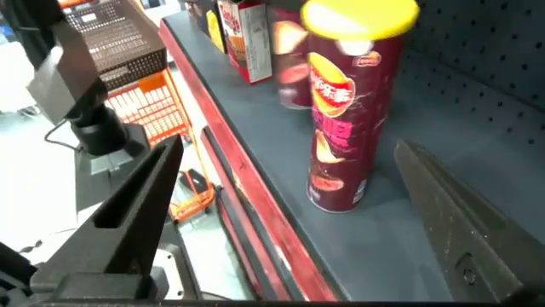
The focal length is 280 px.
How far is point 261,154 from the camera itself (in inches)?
15.08

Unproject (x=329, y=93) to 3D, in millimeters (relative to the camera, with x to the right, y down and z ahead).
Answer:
(40, -40, 192)

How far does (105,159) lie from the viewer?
0.55 metres

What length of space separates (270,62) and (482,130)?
32.9 centimetres

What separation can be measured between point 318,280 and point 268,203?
0.358 feet

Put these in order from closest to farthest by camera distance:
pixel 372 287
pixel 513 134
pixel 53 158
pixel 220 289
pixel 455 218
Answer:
pixel 455 218
pixel 372 287
pixel 513 134
pixel 220 289
pixel 53 158

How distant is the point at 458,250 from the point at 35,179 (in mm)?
2093

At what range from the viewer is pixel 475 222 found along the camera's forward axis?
0.250 feet

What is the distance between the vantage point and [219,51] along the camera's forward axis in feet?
1.93

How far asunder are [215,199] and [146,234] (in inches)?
46.13

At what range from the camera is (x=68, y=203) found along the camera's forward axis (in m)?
1.46

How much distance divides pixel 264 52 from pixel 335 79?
1.031ft

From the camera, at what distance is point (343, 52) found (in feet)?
0.53

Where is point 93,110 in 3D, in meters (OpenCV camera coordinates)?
(-0.312, -0.072, 0.489)

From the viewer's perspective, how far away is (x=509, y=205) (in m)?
0.30

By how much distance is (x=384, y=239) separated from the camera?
0.29 m

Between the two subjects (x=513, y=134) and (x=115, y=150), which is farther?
(x=115, y=150)

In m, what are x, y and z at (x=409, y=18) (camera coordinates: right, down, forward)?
(0.075, -0.072, 0.151)

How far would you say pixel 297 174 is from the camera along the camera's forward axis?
356mm

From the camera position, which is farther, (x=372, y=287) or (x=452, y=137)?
(x=452, y=137)

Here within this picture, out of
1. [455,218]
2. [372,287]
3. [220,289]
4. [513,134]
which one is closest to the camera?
[455,218]

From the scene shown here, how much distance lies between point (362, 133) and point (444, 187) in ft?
0.43

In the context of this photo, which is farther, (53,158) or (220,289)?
(53,158)
